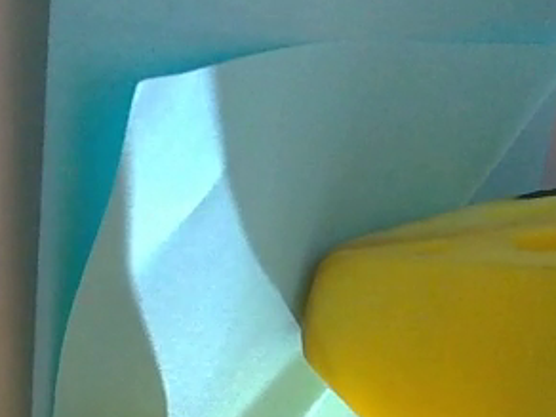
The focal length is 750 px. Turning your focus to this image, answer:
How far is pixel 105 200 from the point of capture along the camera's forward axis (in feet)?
0.235

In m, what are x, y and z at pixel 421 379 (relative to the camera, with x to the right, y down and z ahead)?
(0.015, 0.018, 0.082)

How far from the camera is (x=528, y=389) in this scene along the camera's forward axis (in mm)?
73

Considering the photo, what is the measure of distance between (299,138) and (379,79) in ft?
0.049

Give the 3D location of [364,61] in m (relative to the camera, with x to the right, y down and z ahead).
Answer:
(0.010, -0.018, 0.093)

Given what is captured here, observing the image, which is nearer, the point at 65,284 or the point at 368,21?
the point at 65,284

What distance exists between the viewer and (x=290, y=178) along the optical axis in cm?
8.9

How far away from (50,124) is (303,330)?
0.154 feet

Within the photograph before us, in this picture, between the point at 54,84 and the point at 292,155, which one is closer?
the point at 54,84

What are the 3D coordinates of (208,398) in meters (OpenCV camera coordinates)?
(-0.009, 0.023, 0.092)

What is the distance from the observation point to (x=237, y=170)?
0.272ft

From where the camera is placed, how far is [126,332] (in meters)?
0.079

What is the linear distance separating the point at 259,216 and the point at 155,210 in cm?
1.5

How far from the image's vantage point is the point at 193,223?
8.1cm

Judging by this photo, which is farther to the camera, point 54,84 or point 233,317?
point 233,317

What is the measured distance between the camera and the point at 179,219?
0.079 m

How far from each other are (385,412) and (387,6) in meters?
0.048

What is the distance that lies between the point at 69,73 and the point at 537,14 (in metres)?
0.081

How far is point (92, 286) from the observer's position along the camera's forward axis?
7.4cm

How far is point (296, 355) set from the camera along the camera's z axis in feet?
0.331
